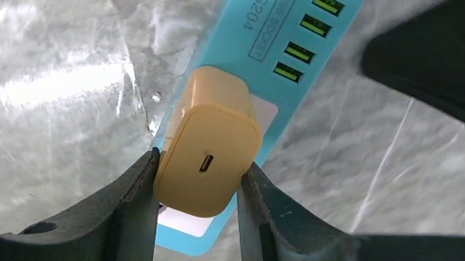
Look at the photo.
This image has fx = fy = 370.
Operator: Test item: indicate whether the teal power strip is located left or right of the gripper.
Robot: Right.
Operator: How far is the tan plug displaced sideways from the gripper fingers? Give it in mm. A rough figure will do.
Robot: Right 4 mm.
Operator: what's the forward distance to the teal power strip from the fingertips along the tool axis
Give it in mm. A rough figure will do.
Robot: Around 43 mm.
